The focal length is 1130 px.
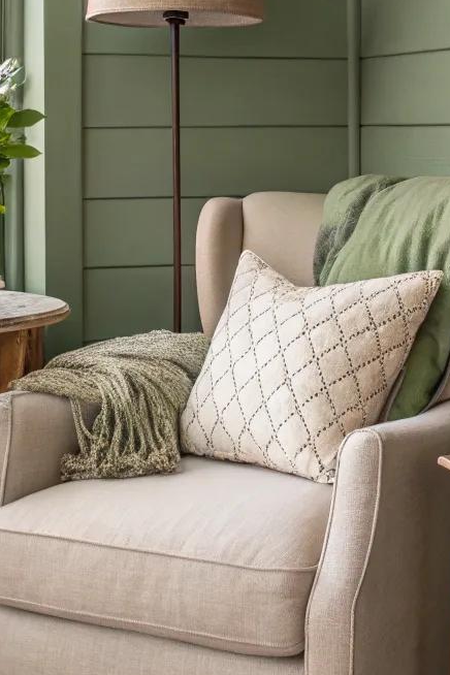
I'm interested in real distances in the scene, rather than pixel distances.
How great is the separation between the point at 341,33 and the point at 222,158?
437mm

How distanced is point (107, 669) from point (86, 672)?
0.13 ft

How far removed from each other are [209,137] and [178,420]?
0.87m

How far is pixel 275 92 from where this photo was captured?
2690 millimetres

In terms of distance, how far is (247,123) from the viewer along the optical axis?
268 centimetres

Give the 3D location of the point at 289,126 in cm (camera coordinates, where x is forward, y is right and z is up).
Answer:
(272, 16, 51)

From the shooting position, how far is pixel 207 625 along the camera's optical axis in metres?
1.64

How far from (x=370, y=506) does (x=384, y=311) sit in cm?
41

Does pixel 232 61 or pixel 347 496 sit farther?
pixel 232 61

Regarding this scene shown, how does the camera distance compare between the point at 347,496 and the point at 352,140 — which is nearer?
the point at 347,496

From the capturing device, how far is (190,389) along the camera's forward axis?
2.12 m

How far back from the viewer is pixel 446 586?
1802 mm

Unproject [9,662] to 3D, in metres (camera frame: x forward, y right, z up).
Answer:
(1.84, -0.32, -0.49)

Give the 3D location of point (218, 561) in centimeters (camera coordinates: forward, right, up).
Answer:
(163, -1, -31)

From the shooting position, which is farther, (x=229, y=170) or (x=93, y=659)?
(x=229, y=170)

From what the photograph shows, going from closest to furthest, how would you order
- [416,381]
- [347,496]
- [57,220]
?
[347,496], [416,381], [57,220]

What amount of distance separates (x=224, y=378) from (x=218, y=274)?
47 centimetres

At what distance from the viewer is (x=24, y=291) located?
2.64 m

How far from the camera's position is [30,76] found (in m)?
2.60

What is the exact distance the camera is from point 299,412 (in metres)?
1.87

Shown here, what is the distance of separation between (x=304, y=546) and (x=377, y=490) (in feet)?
0.42

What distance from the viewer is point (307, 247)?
7.85 ft

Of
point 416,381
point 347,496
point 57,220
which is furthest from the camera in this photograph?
point 57,220
